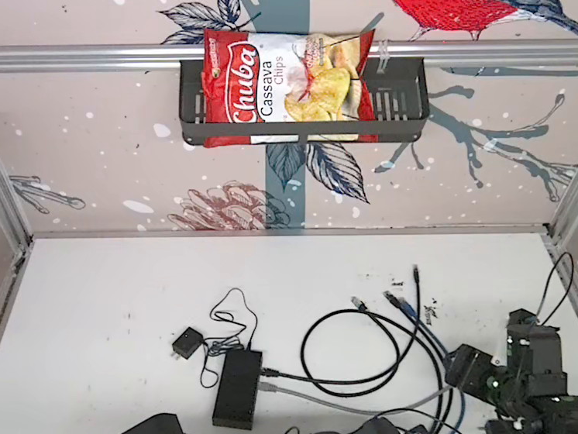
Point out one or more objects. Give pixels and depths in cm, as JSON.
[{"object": "thin black power cord", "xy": [243, 330], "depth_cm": 106.8}, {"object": "black power adapter", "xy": [187, 342], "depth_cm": 104.0}, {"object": "red cassava chips bag", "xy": [249, 77], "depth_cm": 90.6}]
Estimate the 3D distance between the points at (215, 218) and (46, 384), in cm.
50.9
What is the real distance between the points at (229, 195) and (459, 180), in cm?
49.5
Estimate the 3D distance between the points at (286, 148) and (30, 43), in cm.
50.1
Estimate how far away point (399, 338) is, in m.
1.064
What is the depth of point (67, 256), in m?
1.245
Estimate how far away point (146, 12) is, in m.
0.930
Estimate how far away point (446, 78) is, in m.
1.026
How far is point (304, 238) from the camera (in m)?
1.288
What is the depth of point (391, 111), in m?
0.972
